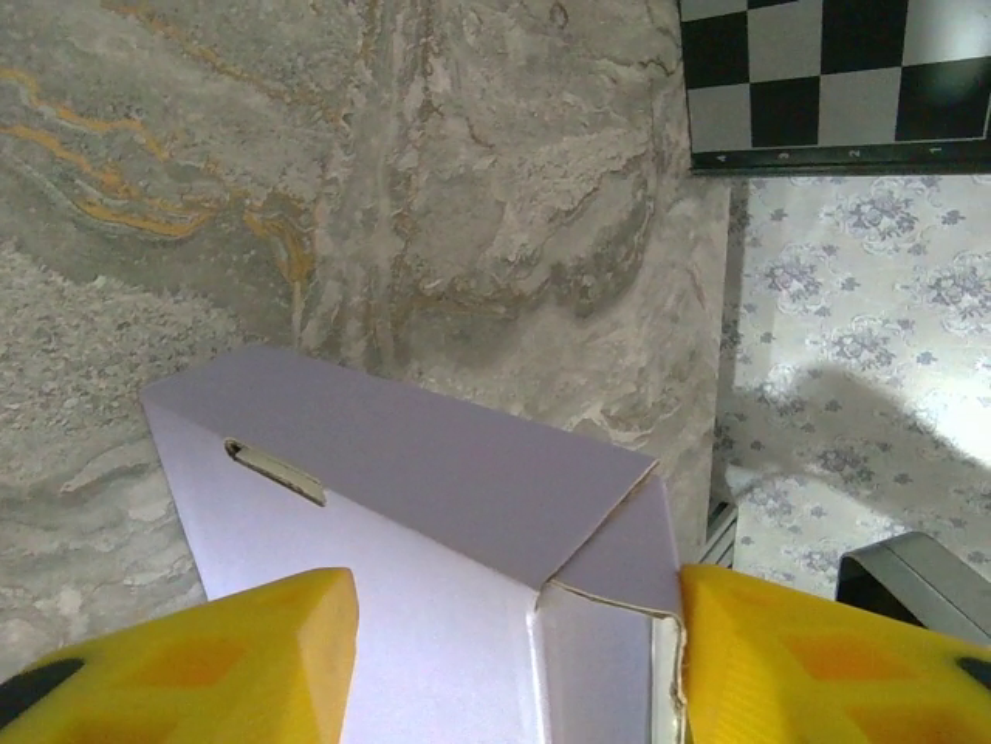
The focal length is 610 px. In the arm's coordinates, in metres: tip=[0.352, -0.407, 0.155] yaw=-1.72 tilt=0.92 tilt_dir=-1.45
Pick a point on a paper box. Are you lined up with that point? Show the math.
Paper box: at (434, 512)
Where the gripper would land, going straight down: (506, 599)
Error right in the picture ≈ 0.004 m
Error up in the picture ≈ 0.008 m
Picture right, in the arm's axes = (cos(yaw), sin(yaw)) = (cos(-1.72), sin(-1.72)) = (-0.149, -0.989)
Picture up, in the arm's axes = (-sin(yaw), cos(yaw)) = (0.989, -0.149)
Move = error right × picture right + error up × picture up = 0.004 × (-0.149, -0.989) + 0.008 × (0.989, -0.149) = (0.007, -0.005) m
Target = tip + move = (0.352, -0.407) + (0.007, -0.005) = (0.359, -0.412) m
Length of the move = √(0.007² + (-0.005)²) = 0.009 m
Lined up (within 0.02 m)? 0.009 < 0.02, so yes
